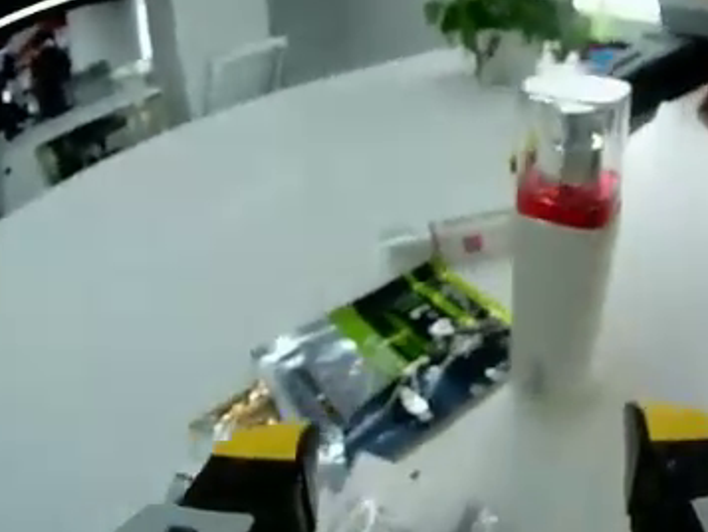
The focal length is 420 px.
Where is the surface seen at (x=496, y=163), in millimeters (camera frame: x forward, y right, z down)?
(483, 172, -124)

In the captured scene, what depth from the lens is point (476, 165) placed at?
0.482m

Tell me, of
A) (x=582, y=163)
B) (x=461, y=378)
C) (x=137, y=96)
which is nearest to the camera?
(x=582, y=163)

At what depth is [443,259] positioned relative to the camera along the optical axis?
0.323 m

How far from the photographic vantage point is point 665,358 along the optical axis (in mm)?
204

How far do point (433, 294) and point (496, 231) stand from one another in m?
0.075

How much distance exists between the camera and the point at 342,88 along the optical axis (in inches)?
40.93

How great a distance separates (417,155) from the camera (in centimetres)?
53.9

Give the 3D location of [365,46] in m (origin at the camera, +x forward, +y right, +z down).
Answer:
(2.863, 0.022, -1.614)

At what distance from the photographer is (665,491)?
0.059 m

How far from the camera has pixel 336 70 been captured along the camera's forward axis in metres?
3.162

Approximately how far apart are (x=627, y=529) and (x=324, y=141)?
633 millimetres

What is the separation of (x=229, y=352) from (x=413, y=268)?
0.506 feet

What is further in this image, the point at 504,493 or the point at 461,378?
the point at 461,378

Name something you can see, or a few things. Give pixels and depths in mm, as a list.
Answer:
- small white tube [463, 235]: 316 mm
- potted plant [504, 0]: 720 mm
- white bottle [564, 263]: 145 mm
- white table [119, 338]: 323 mm

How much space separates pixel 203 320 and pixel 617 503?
305 millimetres

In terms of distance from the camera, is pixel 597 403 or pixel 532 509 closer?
pixel 532 509

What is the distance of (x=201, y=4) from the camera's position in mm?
2271
